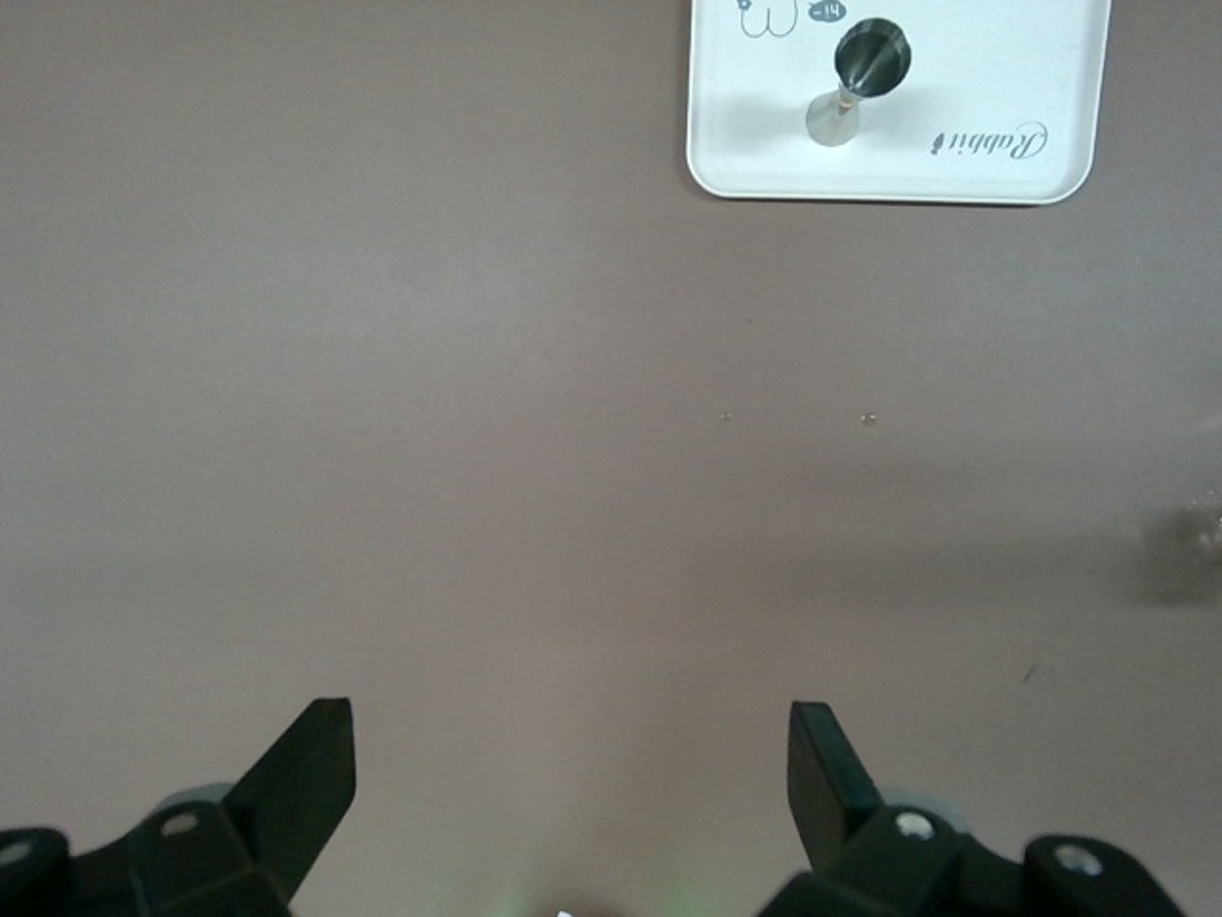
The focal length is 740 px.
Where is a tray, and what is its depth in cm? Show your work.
Location: (764, 115)
Edge pixels: (688, 103), (1098, 103)
Size in pixels = 1098 - 688 = 410 px
Physical size ~ 31.3 cm
Depth = focal length * physical size / size in pixels = 740 * 31.3 / 410 = 56.5 cm
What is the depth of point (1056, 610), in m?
0.620
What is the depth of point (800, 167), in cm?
57.6
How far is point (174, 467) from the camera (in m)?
0.633
